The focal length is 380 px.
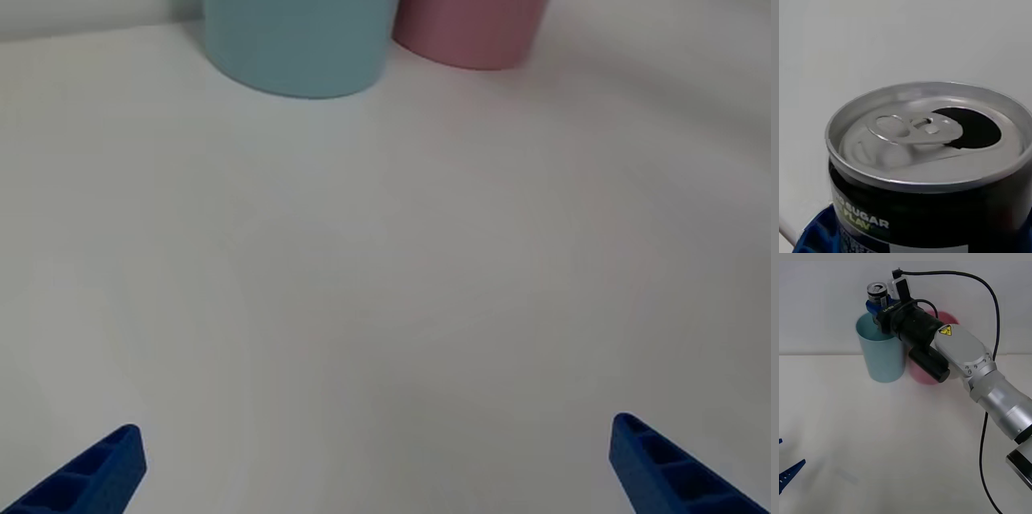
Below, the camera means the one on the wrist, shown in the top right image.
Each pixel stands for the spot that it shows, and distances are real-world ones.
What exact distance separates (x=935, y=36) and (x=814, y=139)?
0.717 feet

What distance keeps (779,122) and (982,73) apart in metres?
0.309

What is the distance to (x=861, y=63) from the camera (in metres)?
0.303

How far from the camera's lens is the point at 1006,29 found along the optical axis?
0.199 meters

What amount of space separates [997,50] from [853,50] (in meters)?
0.136

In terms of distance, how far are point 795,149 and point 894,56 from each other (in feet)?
0.761

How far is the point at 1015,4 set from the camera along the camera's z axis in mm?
190

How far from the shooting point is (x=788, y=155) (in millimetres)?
474

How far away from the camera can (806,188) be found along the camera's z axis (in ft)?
1.545

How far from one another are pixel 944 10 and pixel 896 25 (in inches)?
1.82

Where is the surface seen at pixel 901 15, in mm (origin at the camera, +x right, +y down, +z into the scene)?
(-3, -76, 252)

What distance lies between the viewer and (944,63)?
240mm

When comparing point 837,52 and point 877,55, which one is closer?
point 877,55

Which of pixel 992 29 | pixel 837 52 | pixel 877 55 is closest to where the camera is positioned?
pixel 992 29

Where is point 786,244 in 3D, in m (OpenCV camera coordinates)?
(-0.165, 0.163, 0.555)

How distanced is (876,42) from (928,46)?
0.174 feet

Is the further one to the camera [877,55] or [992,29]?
[877,55]

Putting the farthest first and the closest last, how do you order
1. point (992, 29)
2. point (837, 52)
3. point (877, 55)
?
point (837, 52) → point (877, 55) → point (992, 29)

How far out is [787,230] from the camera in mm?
569

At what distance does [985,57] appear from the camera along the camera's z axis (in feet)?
0.709

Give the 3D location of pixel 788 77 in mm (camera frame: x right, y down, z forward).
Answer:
(-123, -53, 401)

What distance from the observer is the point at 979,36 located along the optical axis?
0.213m
